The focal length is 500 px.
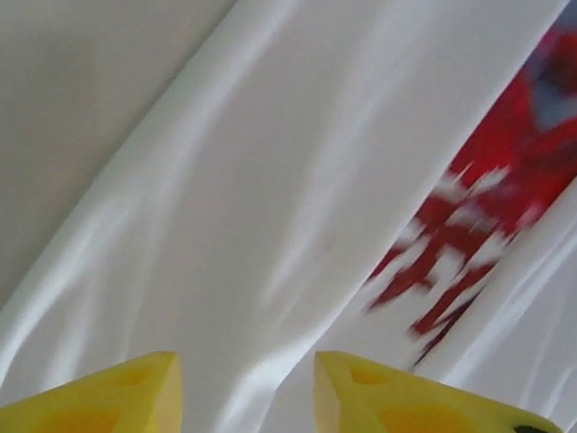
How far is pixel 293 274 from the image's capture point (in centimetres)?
17.9

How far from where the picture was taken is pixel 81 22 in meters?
0.129

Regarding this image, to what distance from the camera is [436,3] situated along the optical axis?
179mm

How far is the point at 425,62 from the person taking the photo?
0.183 m

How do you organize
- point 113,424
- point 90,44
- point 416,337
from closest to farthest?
point 113,424 < point 90,44 < point 416,337

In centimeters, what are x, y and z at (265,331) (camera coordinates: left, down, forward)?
(0.8, 4.0, 17.9)

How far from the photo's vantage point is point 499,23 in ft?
0.635

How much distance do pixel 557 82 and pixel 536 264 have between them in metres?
0.080

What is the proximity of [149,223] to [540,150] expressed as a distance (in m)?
0.166

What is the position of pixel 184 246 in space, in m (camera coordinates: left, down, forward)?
(0.033, 0.009, 0.159)

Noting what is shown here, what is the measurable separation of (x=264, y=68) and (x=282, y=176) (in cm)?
3.5

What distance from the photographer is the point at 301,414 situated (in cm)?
19.6

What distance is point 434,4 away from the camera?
17.8 cm

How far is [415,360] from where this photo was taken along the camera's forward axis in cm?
21.6

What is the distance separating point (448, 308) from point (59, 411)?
179mm

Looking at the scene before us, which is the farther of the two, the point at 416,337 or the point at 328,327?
the point at 416,337

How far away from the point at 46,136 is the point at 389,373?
0.353 feet

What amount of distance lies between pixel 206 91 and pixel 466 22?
0.103m

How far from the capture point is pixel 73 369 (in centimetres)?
15.2

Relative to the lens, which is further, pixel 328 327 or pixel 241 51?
pixel 328 327

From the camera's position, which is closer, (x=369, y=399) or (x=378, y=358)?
(x=369, y=399)

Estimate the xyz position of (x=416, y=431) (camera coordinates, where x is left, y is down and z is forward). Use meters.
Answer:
(-0.018, 0.031, 0.075)

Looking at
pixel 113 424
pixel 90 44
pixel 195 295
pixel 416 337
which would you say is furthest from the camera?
pixel 416 337
